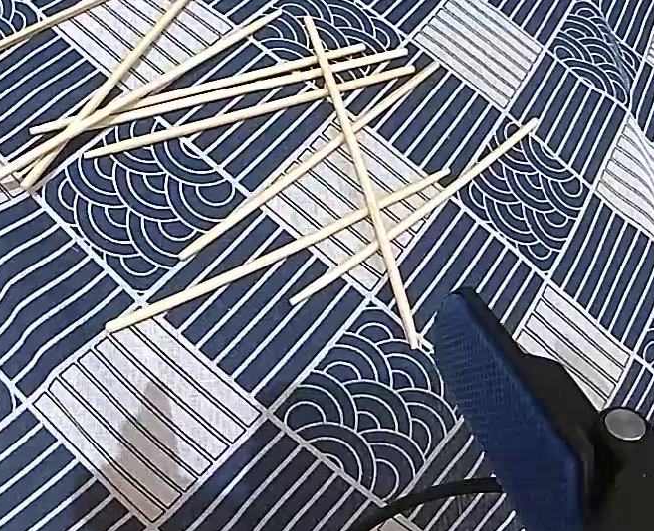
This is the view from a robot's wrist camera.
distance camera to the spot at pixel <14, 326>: 10 in
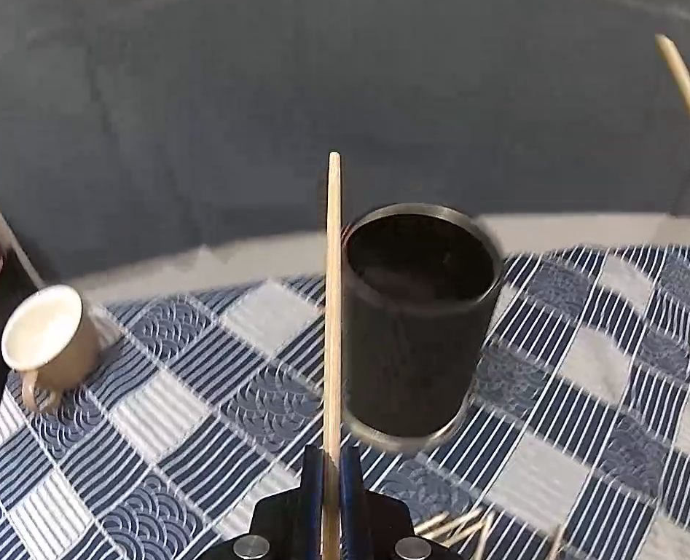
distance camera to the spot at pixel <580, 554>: 11 in
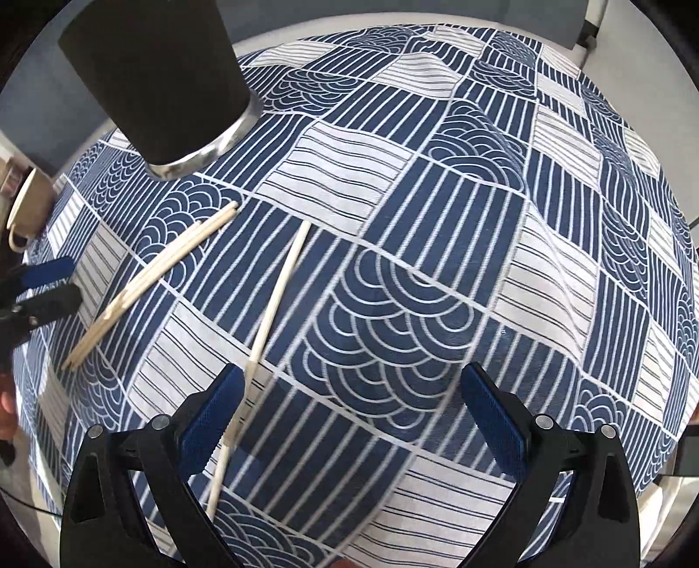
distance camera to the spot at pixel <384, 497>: 4 in
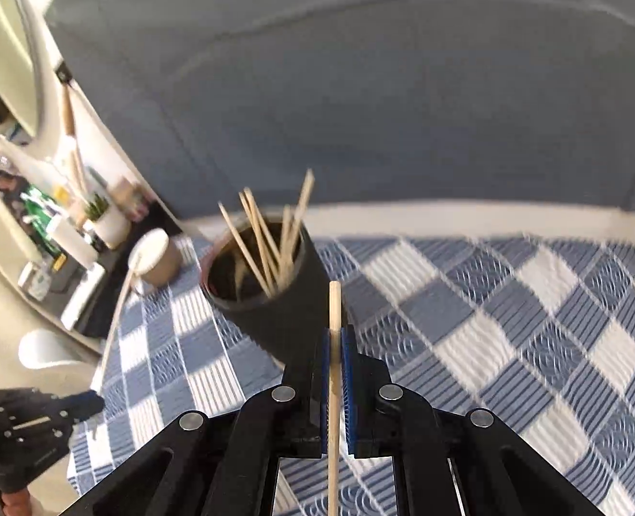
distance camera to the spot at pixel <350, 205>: 19 in
